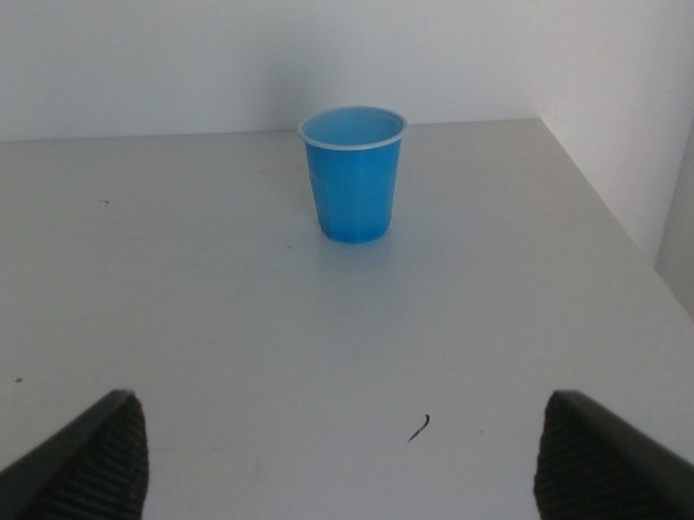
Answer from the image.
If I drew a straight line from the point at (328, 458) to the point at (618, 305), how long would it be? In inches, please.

7.7 inches

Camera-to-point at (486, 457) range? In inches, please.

11.6 inches

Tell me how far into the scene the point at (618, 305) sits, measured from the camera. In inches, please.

15.2 inches

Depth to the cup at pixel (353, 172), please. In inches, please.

16.0 inches

